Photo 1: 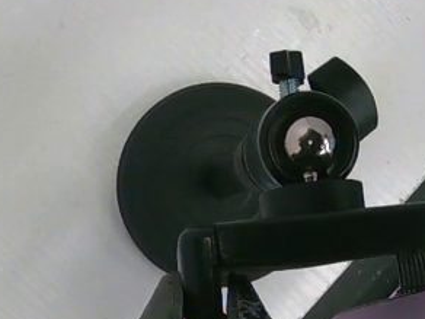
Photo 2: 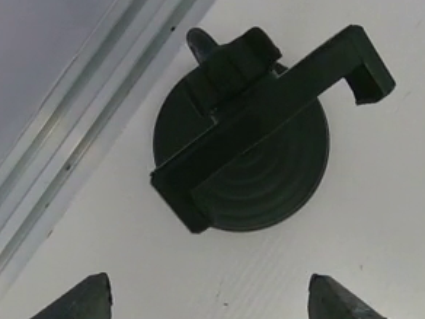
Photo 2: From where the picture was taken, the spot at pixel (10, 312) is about 38 centimeters away.
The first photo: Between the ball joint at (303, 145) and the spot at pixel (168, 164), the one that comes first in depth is the ball joint at (303, 145).
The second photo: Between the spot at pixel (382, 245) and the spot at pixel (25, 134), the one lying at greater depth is the spot at pixel (25, 134).
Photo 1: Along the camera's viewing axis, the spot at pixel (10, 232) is 30 centimeters out.
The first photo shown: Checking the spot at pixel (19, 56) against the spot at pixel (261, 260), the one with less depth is the spot at pixel (261, 260).
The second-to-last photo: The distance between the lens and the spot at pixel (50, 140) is 31 centimeters.
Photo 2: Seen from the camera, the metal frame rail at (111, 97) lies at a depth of 41 centimeters.
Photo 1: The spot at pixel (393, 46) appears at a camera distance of 34 centimeters.
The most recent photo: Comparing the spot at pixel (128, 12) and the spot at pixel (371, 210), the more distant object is the spot at pixel (128, 12).
